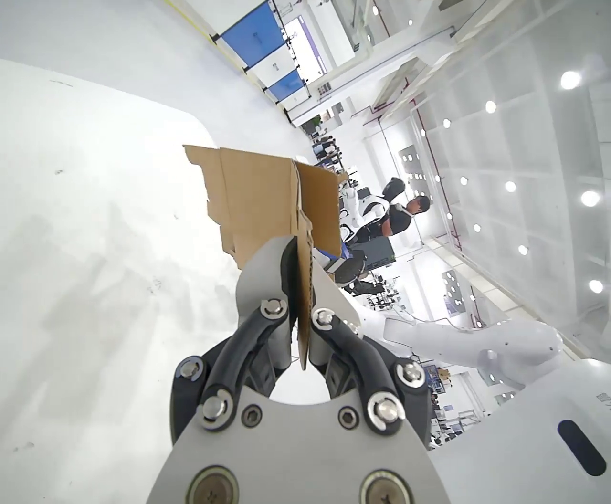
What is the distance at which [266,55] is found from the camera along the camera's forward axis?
416.9 cm

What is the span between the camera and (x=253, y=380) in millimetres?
77

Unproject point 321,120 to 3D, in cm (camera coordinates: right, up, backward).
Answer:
(74.1, 439.6, -716.2)

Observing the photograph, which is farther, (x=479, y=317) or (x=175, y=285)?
(x=479, y=317)

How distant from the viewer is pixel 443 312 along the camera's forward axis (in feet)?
22.668

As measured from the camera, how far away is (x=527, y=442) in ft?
0.859

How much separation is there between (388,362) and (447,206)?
8.695 metres

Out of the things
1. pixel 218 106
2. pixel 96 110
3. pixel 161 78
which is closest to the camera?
pixel 96 110

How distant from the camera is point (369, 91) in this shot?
22.760 ft

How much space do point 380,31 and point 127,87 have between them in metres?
7.382

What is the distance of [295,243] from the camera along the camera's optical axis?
117 mm

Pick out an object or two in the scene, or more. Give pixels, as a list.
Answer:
- carton [258, 190]

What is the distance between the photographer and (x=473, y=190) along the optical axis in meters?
5.933

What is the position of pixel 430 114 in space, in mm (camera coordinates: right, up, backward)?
(3868, 4168, -6396)

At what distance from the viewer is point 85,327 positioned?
0.211 meters

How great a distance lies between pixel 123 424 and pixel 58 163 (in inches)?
11.37

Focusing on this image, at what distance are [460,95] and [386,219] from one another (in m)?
5.287

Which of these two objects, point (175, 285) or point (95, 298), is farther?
point (175, 285)
